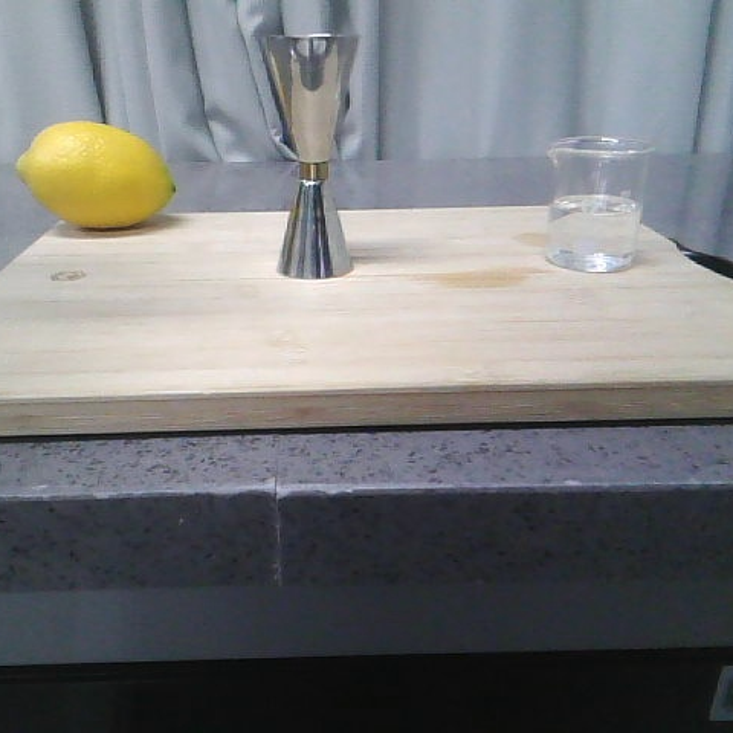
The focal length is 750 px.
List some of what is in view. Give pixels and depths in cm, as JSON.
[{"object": "glass measuring beaker", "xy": [591, 229], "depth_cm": 37.3}, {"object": "yellow lemon", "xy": [93, 174], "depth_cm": 43.7}]
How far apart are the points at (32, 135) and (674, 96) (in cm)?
68.7
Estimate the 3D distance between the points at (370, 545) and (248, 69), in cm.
63.5
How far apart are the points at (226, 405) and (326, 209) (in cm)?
15.2
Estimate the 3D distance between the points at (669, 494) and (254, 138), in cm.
66.8
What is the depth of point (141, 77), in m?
0.783
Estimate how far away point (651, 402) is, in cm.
27.2
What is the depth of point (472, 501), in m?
0.244
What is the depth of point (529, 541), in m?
0.250
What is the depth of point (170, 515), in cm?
24.6
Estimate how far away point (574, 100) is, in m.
0.818
